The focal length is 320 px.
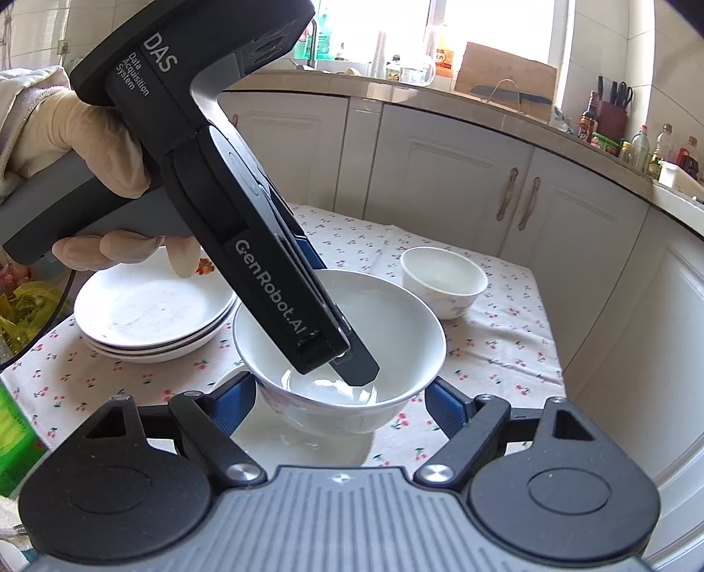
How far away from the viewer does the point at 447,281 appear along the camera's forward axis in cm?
42.4

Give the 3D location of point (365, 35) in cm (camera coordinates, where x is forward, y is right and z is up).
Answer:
(102.7, 10.2, 110.6)

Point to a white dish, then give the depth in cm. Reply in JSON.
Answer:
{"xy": [308, 445], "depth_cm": 23.2}

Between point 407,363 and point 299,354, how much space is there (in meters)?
0.09

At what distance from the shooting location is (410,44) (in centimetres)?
94.2

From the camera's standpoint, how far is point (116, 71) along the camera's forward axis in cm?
6.7

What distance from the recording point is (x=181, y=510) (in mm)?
42

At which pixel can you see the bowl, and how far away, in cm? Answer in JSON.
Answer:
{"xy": [396, 335], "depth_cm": 18.2}

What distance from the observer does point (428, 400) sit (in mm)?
128

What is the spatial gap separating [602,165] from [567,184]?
0.11m

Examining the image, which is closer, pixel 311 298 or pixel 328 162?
pixel 311 298

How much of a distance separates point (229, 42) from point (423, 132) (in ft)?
2.45

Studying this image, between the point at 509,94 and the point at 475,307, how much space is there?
3.047ft

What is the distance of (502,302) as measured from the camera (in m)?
0.44

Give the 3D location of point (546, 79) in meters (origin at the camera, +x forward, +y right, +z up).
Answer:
(0.800, 0.739, 0.799)

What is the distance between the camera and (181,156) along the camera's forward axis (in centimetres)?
7.9

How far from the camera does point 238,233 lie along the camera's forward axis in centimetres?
8.4

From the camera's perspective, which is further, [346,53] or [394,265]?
[346,53]

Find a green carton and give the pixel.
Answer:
(13,440)

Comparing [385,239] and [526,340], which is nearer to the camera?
[526,340]
